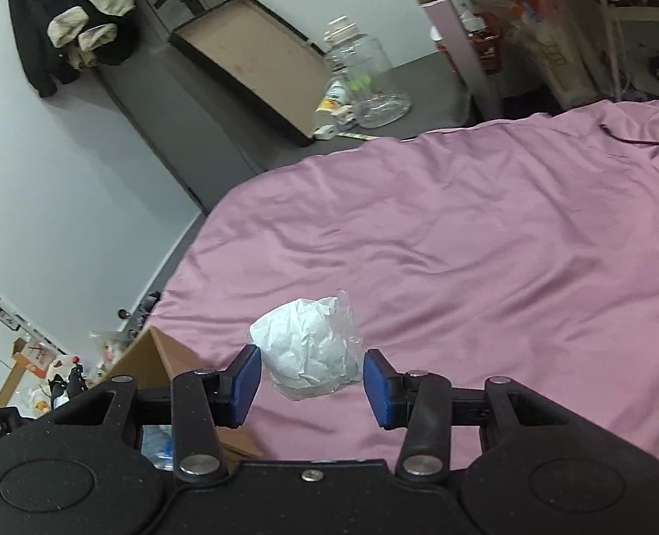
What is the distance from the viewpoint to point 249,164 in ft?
4.760

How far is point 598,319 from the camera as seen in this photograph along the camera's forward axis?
0.248m

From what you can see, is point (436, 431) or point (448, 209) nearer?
point (436, 431)

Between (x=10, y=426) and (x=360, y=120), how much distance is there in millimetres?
739

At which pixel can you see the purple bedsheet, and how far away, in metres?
[505,259], 0.332 metres

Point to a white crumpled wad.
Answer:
[307, 352]

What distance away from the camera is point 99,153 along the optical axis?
1.325m

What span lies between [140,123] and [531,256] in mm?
1642

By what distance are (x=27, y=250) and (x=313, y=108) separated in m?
1.145

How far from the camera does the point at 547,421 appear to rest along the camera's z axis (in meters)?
0.071

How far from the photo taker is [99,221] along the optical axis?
1340 millimetres

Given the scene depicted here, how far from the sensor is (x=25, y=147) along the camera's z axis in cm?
104.3

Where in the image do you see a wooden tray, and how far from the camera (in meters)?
(244,59), 0.784 meters

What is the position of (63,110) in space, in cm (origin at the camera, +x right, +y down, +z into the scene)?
(-106.5, -63.5, 116.2)

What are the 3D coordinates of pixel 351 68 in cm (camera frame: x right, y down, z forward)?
(4.4, -37.5, 65.0)

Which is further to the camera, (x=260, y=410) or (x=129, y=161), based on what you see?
(x=129, y=161)

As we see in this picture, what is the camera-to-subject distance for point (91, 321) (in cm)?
129.7

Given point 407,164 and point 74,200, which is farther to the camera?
point 74,200

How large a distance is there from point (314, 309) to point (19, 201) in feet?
4.825

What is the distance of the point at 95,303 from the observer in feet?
4.329
